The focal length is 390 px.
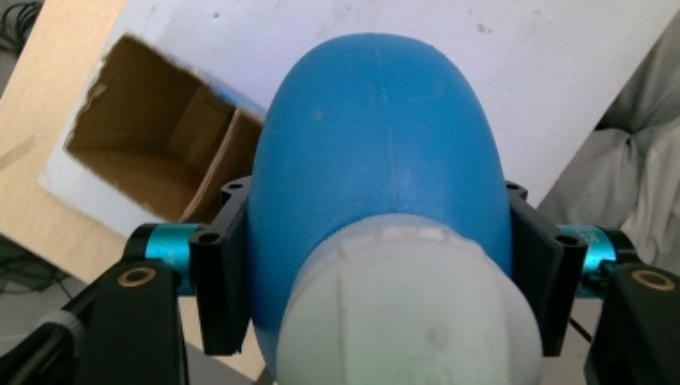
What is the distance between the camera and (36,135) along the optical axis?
1.488 feet

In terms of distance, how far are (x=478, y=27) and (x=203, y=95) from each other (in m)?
0.305

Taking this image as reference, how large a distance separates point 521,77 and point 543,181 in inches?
4.56

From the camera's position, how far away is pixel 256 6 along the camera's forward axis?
16.22 inches

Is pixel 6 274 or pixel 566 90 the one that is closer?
pixel 566 90

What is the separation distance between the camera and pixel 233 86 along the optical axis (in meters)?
0.424

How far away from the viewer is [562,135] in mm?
424

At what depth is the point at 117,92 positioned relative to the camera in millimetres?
294

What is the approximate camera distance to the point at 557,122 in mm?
423

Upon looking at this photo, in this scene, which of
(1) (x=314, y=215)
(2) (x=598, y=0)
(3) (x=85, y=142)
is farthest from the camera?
(2) (x=598, y=0)

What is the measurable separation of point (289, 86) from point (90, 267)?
510mm

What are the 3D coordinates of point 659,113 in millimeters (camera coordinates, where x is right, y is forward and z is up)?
(451, 551, 111)

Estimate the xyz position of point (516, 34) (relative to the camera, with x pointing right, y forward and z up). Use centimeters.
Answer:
(18.6, 41.1, 16.6)

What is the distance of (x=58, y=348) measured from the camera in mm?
64

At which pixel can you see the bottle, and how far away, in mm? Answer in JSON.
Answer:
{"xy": [376, 160], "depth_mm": 81}

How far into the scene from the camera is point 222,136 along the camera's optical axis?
43.1cm

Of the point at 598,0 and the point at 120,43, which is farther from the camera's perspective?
the point at 598,0

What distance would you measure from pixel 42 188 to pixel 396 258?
54.9 cm
